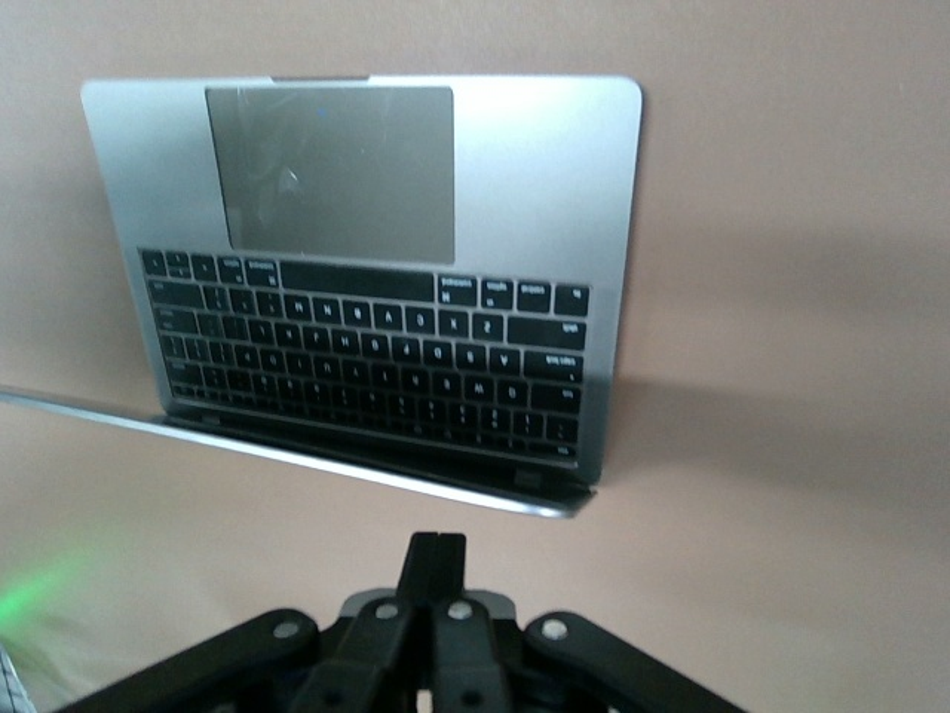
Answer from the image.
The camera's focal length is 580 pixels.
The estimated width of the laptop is 20 centimetres.
